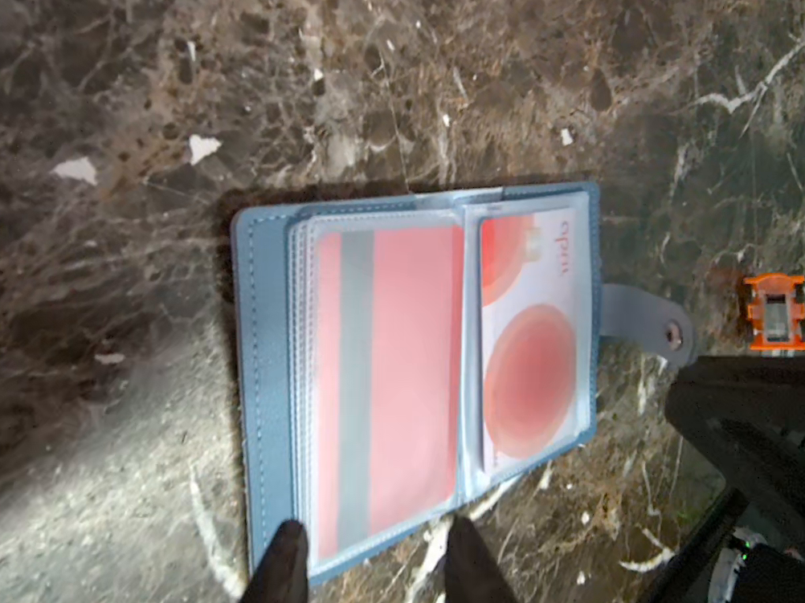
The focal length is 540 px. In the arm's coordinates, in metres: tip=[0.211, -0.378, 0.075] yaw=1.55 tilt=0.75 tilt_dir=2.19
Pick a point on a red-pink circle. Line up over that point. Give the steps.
Red-pink circle: at (528, 384)
Going straight down, the gripper lands at: (226, 437)
Gap right in the image ≈ 0.111 m
Gap up in the image ≈ -0.004 m
Image right, in the arm's axes = (cos(yaw), sin(yaw)) = (cos(1.55), sin(1.55)) = (0.021, 1.000)
Image up, in the arm's axes = (-sin(yaw), cos(yaw)) = (-1.000, 0.021)
Move = gap right × image right + gap up × image up = 0.111 × (0.021, 1.000) + (-0.004) × (-1.000, 0.021) = (0.006, 0.111) m
Goal = tip + move = (0.211, -0.378) + (0.006, 0.111) = (0.217, -0.267) m
Length of the move = √(0.006² + 0.111²) = 0.111 m
Already lined up (within 0.02 m)? 0.111 ≥ 0.02, so no
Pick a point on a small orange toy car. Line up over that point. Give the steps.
Small orange toy car: at (774, 303)
Going straight down, the gripper lands at: (226, 437)
Gap right in the image ≈ 0.327 m
Gap up in the image ≈ 0.005 m
Image right, in the arm's axes = (cos(yaw), sin(yaw)) = (cos(1.55), sin(1.55)) = (0.021, 1.000)
Image up, in the arm's axes = (-sin(yaw), cos(yaw)) = (-1.000, 0.021)
Move = gap right × image right + gap up × image up = 0.327 × (0.021, 1.000) + 0.005 × (-1.000, 0.021) = (0.002, 0.327) m
Goal = tip + move = (0.211, -0.378) + (0.002, 0.327) = (0.213, -0.051) m
Length of the move = √(0.002² + 0.327²) = 0.327 m
Already lined up (within 0.02 m)? 0.327 ≥ 0.02, so no
